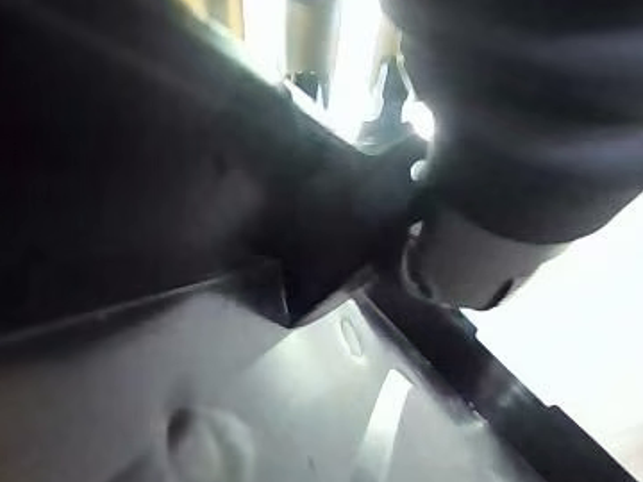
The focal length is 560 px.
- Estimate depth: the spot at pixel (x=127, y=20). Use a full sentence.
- The spot at pixel (x=127, y=20) is at a depth of 0.078 m.
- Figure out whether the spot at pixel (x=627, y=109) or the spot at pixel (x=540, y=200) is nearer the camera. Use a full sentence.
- The spot at pixel (x=540, y=200) and the spot at pixel (x=627, y=109) differ in depth, and the closer of them is the spot at pixel (x=627, y=109).
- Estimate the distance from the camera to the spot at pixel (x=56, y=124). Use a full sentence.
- Relative to the camera, the spot at pixel (x=56, y=124) sits at a depth of 0.072 m.
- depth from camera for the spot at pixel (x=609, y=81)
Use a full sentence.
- The depth at the spot at pixel (x=609, y=81) is 0.070 m.
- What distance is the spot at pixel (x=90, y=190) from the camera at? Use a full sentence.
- The distance between the camera and the spot at pixel (x=90, y=190) comes out to 0.080 m.
